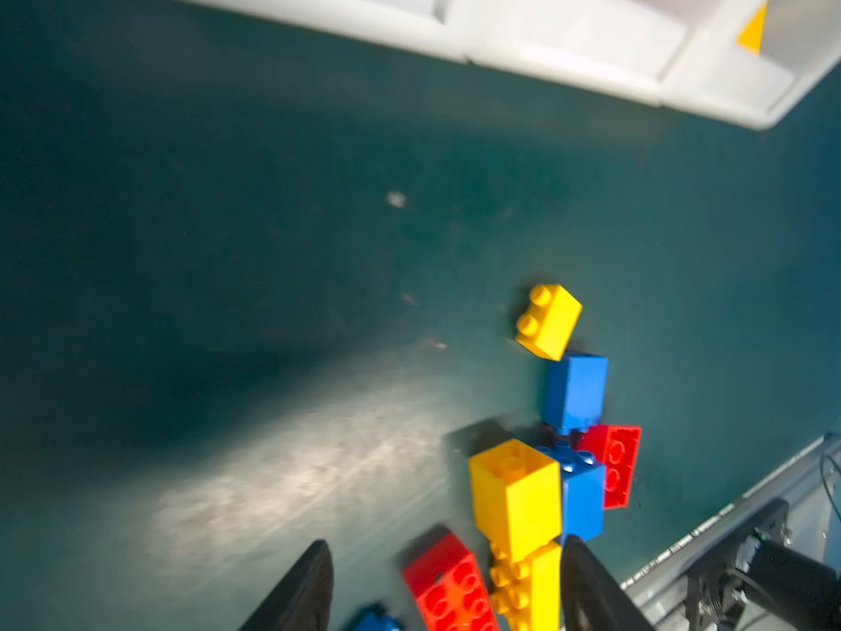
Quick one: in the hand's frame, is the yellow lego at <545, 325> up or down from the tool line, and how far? up 1.0cm
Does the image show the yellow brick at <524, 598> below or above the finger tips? below
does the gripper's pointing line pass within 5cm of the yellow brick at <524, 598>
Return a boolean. false
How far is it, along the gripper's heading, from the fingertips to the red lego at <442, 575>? about 4.2cm
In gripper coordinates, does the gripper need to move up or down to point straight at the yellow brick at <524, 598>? down
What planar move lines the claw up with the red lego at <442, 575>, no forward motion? left 0.0cm and down 8.2cm
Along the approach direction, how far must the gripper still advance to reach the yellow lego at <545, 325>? about 10.1cm
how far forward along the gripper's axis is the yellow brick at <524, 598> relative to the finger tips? about 4.6cm
